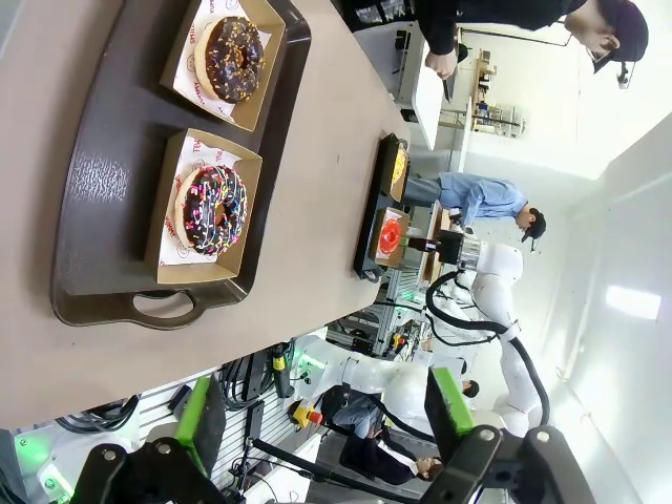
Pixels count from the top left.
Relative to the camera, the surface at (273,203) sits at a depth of 54 centimeters.
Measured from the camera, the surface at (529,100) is 390 centimeters away.
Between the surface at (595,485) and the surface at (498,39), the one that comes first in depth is the surface at (595,485).
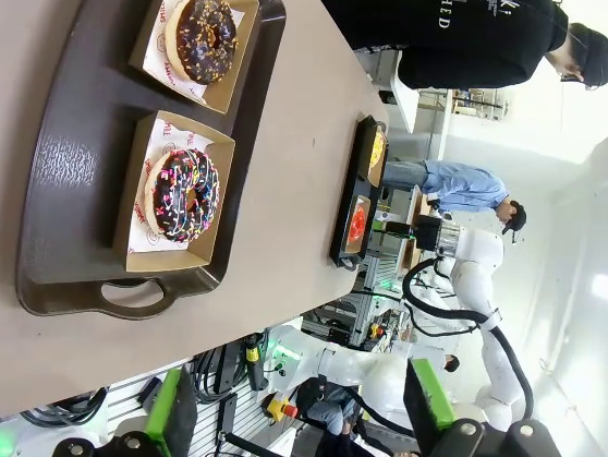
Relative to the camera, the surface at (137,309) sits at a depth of 36 centimeters.
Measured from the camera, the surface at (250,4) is 40 centimeters away.
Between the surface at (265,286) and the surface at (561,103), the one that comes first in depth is the surface at (265,286).
